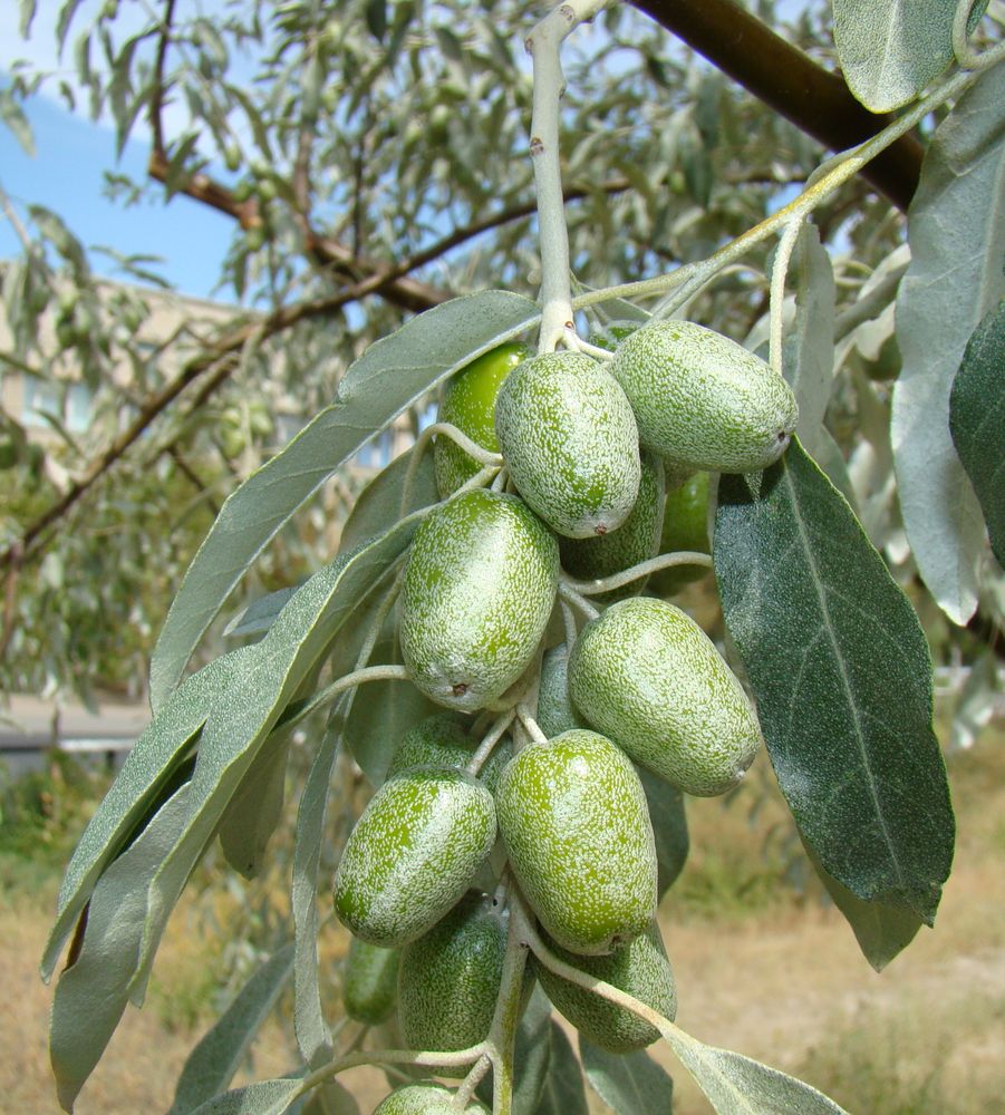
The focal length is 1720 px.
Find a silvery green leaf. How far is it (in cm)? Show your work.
Location: (837, 682)
Endpoints: (766, 472), (924, 920)
Apparent size = sqrt((924 - 766)^2 + (920 - 472)^2) = 475 px
Actual size: about 4.3 cm
Distance from the camera = focal length * actual size / apparent size = 1720 * 4.3 / 475 = 15.6 cm
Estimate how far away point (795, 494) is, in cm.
16.5
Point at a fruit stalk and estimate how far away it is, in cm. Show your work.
Location: (635, 573)
Endpoints: (559, 591), (707, 554)
Apparent size = sqrt((707 - 559)^2 + (591 - 554)^2) = 153 px
Actual size: about 1.5 cm
Distance from the camera = focal length * actual size / apparent size = 1720 * 1.5 / 153 = 16.9 cm
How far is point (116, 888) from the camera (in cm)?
14.9
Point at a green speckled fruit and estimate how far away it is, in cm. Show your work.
Location: (580, 840)
Endpoints: (553, 739), (610, 950)
Apparent size = sqrt((610 - 553)^2 + (950 - 739)^2) = 219 px
Actual size: about 1.9 cm
Distance from the camera = focal length * actual size / apparent size = 1720 * 1.9 / 219 = 14.9 cm
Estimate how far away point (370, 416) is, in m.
0.18
